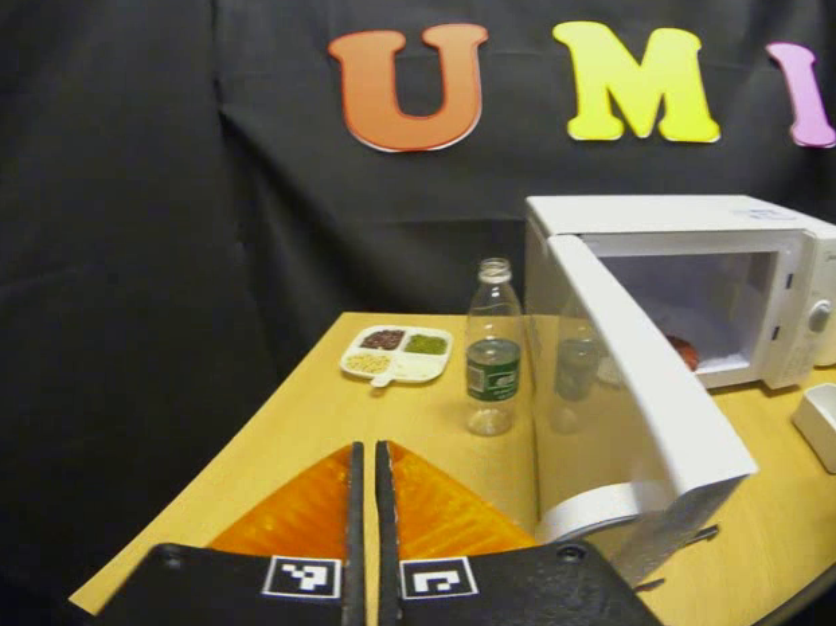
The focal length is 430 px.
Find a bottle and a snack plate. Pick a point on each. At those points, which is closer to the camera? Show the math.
Bottle: at (495, 312), depth ≈ 38.7 cm
Snack plate: at (411, 366), depth ≈ 55.3 cm
Compare the depths: 38.7 < 55.3
Closer: bottle
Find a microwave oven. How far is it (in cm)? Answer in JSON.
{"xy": [710, 272], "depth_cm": 46.7}
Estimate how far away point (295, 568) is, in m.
0.063
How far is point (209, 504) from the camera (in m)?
0.318
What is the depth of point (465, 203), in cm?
77.9
